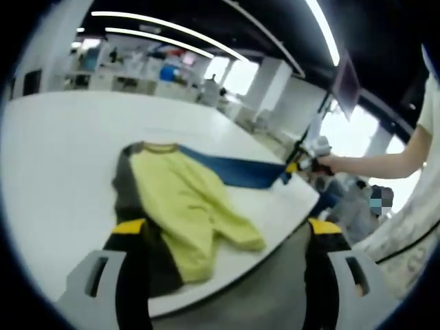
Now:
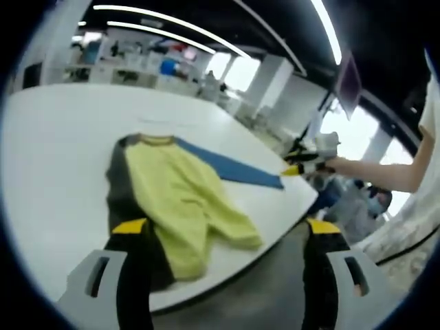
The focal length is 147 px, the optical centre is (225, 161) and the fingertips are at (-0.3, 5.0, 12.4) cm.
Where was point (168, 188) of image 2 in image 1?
[173, 195]
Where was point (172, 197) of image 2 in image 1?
[178, 204]
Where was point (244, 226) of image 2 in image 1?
[248, 229]
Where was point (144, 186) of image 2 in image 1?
[150, 194]
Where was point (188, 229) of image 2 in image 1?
[194, 234]
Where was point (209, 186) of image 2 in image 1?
[213, 192]
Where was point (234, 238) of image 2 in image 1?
[238, 241]
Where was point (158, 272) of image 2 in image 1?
[168, 276]
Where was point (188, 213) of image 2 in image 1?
[194, 219]
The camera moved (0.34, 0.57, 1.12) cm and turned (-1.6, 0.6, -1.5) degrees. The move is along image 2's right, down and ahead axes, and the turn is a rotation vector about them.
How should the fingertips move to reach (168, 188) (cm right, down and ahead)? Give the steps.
Match in image 1: (173, 195)
Lens distortion: small
With the camera's turn undone = (173, 195) rotated by (1.6, -0.6, 1.5) degrees = (171, 189)
Shift in x = 171 - 168 = 3 px, too small to triangulate
Depth by eye ≈ 30.1 cm
Right of the camera ≈ -12.6 cm
Down from the camera ≈ 5.8 cm
Offset = (right, down, depth) - fingertips = (-12.6, 5.8, 30.1) - (-0.3, 5.0, 12.4) = (-12.3, 0.8, 17.7) cm
Is that point where the fingertips would close? no
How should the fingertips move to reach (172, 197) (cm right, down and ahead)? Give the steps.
Match in image 1: (178, 204)
Lens distortion: small
With the camera's turn undone = (178, 204) rotated by (1.6, -0.6, 1.5) degrees = (176, 198)
Shift in x = 176 - 172 = 4 px, too small to triangulate
Depth by eye ≈ 27.9 cm
Right of the camera ≈ -10.9 cm
Down from the camera ≈ 7.4 cm
Offset = (right, down, depth) - fingertips = (-10.9, 7.4, 27.9) - (-0.3, 5.0, 12.4) = (-10.6, 2.4, 15.5) cm
Is that point where the fingertips would close? no
